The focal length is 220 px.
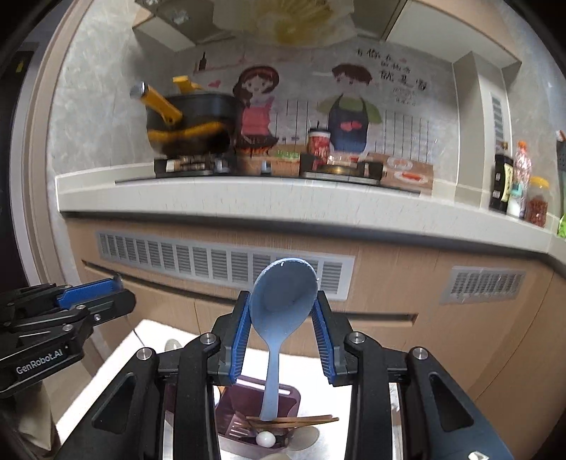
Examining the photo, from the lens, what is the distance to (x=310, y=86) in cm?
71.6

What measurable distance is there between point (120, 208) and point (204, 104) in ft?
1.062

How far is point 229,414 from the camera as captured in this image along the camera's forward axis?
9.47 inches

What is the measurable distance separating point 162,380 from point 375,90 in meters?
1.001

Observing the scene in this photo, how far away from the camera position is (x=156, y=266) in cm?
39.4

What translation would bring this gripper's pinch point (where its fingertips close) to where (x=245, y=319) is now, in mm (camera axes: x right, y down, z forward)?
(-19, 1, -31)

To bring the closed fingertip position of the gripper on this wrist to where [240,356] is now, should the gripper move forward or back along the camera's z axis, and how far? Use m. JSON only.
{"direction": "back", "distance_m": 0.050}

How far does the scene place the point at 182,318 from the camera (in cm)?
43.1

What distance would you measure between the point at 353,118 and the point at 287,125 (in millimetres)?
270

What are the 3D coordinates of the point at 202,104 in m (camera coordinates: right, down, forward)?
(-0.200, -0.340, 0.443)

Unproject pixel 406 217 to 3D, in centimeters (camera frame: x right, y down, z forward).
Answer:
(17.4, -3.2, 26.9)

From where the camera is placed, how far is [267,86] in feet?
2.431

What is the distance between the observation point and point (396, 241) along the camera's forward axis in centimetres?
30.7

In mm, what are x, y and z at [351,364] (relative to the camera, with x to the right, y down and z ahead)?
(26, 46, 68)

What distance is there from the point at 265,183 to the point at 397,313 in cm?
31.9

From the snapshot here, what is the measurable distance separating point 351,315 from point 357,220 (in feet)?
0.619

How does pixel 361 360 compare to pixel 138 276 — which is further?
pixel 138 276

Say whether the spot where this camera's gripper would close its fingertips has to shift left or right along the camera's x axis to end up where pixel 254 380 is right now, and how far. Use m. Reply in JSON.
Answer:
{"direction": "left", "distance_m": 0.037}

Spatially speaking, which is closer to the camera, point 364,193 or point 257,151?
point 364,193

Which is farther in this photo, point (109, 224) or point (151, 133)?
point (151, 133)

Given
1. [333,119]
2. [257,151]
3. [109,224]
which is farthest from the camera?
[257,151]

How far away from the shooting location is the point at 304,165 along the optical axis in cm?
49.4

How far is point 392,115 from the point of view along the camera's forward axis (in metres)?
0.699

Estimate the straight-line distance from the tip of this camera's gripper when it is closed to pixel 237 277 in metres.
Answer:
0.253

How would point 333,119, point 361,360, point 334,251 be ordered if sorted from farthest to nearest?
point 333,119, point 334,251, point 361,360

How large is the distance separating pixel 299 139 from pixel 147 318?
80.8cm

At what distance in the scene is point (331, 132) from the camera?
771 millimetres
